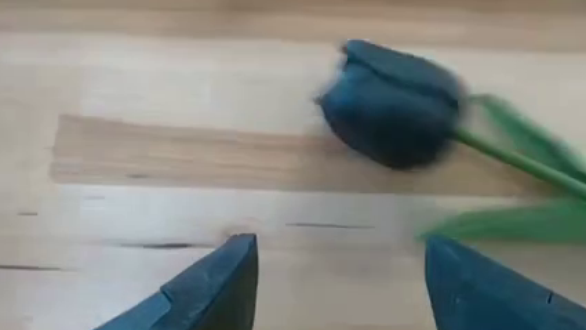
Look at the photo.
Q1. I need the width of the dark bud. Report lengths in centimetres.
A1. approx. 4.3cm

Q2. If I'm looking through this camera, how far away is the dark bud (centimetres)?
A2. approx. 14.3cm

